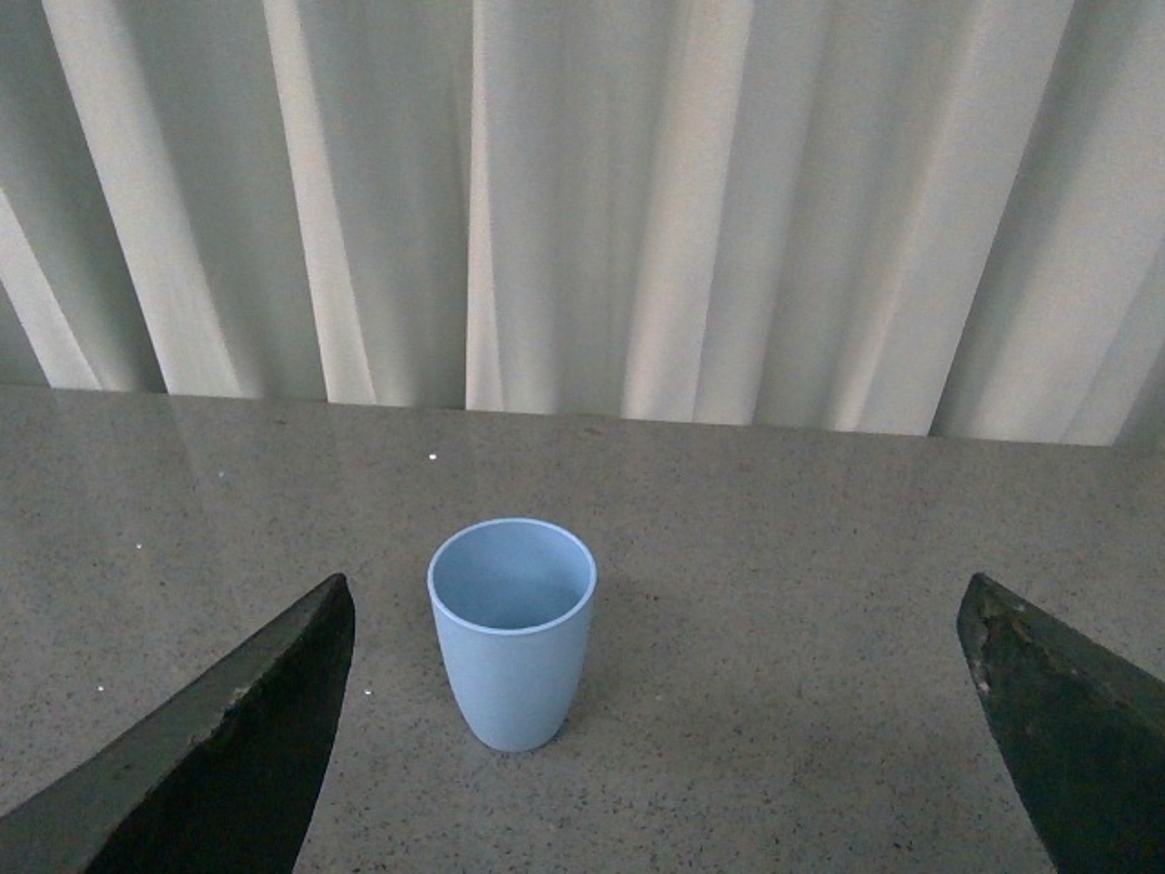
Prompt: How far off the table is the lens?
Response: 13.2 inches

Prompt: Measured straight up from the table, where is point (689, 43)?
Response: 12.4 inches

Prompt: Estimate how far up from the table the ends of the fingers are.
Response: 10.4 inches

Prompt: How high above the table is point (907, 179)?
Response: 8.9 inches

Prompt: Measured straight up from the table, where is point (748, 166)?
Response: 9.2 inches

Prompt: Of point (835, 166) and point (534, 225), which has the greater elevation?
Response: point (835, 166)

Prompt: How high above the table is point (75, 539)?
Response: 0.0 inches

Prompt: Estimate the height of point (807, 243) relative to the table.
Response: 6.7 inches

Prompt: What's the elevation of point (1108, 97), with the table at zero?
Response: 11.4 inches

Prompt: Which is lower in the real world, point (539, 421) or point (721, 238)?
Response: point (539, 421)

